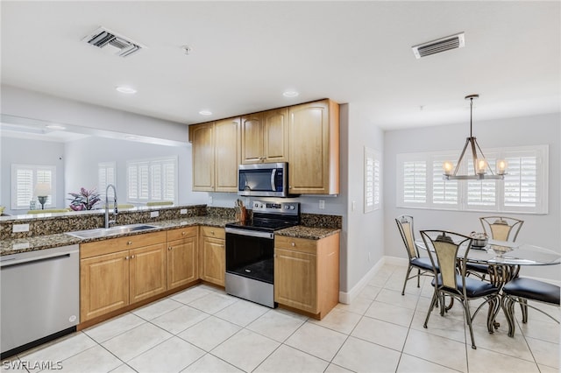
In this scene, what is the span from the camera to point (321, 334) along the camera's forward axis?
2.64 m

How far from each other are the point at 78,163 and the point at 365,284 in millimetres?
8555

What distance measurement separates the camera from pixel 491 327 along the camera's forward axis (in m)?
2.65

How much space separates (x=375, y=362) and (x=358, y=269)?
5.05 ft

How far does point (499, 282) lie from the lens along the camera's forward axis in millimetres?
2838

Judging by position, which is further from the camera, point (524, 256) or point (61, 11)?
point (524, 256)

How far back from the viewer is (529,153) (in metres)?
3.87

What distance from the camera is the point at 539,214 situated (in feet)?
12.6

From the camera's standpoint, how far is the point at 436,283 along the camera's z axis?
2.79 metres

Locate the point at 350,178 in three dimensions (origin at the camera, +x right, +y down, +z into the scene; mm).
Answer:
(870, -104, 3387)

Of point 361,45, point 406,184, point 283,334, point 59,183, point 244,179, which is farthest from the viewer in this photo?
point 59,183

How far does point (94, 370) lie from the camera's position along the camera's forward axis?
2.11 meters

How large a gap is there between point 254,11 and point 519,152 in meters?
4.34

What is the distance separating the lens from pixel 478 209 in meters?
4.19

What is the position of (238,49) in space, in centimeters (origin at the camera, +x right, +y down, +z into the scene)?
(-31, -101, 200)

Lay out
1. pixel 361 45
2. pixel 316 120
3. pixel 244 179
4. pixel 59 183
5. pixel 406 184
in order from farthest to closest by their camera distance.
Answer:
pixel 59 183 → pixel 406 184 → pixel 244 179 → pixel 316 120 → pixel 361 45

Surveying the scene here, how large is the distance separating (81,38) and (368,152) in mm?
3499

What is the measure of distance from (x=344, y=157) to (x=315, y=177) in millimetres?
483

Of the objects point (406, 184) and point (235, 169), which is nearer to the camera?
point (235, 169)

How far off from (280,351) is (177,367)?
840mm

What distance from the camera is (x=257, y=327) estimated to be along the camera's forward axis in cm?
277

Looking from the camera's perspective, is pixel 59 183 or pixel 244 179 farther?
pixel 59 183

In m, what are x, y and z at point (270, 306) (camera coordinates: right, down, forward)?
(-0.12, 1.42, 3.19)
